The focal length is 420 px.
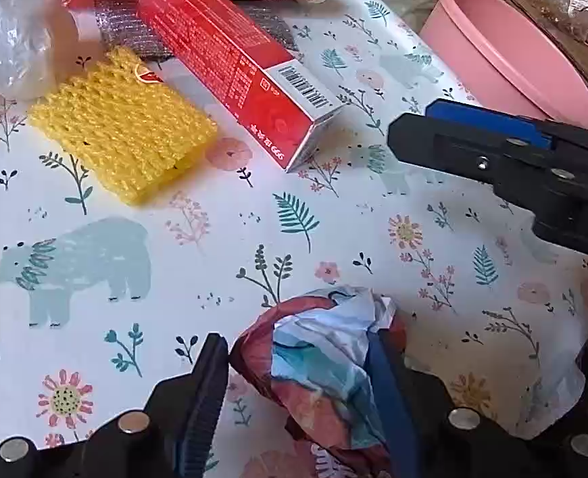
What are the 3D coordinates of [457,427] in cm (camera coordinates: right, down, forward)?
(3.3, 3.8, 7.4)

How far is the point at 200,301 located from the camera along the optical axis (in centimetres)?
15.6

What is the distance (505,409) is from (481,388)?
17 mm

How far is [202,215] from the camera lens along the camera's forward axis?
0.18 meters

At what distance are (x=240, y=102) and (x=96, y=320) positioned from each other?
12.1 cm

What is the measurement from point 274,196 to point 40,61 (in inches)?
5.07

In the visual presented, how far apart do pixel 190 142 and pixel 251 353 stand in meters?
0.10

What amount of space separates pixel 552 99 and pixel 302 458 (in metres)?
0.51

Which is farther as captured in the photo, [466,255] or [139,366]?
[466,255]

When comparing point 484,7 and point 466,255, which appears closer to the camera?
point 466,255

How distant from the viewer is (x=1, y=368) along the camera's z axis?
0.12 meters

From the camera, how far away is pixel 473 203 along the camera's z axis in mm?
242

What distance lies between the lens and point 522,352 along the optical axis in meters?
0.18

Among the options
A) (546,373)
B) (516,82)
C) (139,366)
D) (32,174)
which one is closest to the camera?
(139,366)

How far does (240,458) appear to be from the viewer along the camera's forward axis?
13.0 centimetres

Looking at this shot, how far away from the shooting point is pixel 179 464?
71mm

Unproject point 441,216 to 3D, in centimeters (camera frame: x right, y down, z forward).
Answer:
(8.4, -1.3, 22.6)

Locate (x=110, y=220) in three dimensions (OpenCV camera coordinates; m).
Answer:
(-0.075, -0.007, 0.160)

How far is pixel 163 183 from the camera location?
177 millimetres

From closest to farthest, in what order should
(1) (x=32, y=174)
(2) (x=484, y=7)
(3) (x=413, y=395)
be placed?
(3) (x=413, y=395) < (1) (x=32, y=174) < (2) (x=484, y=7)

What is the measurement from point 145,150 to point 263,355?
0.10 m

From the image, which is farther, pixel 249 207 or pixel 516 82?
pixel 516 82

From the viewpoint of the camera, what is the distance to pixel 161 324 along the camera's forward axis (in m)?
0.15
